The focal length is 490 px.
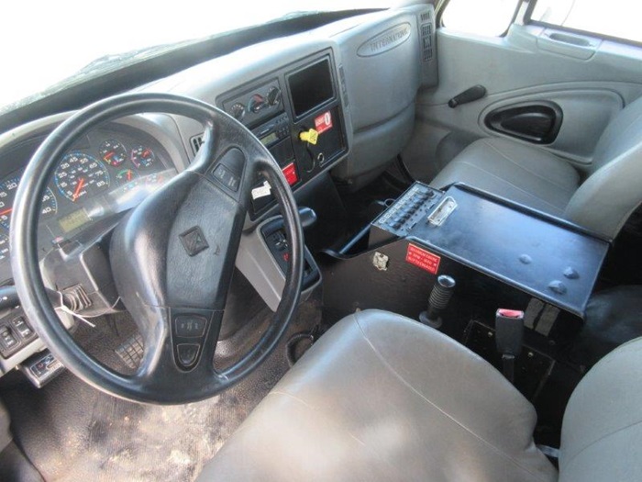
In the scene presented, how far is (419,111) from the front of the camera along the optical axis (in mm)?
2379

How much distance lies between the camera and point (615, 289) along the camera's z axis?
1.56 m

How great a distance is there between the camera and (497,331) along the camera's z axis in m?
1.09

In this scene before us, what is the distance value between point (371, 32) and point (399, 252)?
0.88 metres

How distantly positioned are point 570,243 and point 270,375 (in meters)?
1.06

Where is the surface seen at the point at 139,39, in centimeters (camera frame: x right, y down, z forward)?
(-50, -56, 135)

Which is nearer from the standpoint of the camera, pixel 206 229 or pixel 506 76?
pixel 206 229

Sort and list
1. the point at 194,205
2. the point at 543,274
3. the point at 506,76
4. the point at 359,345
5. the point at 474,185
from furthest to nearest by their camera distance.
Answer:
the point at 506,76, the point at 474,185, the point at 543,274, the point at 359,345, the point at 194,205

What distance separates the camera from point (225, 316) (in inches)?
67.2

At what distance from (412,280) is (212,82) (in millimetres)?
764

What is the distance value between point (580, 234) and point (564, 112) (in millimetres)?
844

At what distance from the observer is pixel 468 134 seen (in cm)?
227

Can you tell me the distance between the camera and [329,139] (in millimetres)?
1646

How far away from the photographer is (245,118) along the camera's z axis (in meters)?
1.30

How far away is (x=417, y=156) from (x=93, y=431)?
183 cm

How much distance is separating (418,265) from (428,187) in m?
0.32

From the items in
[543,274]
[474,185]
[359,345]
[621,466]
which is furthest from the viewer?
[474,185]

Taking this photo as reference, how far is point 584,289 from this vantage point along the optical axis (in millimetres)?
1201

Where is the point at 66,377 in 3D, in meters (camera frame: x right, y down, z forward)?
(-0.80, 0.43, 1.54)

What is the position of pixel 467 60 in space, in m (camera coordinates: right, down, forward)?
(0.64, -0.79, 2.14)

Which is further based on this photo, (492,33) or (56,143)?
(492,33)

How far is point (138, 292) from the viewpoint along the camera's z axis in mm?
820

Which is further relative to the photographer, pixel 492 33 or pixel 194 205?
pixel 492 33
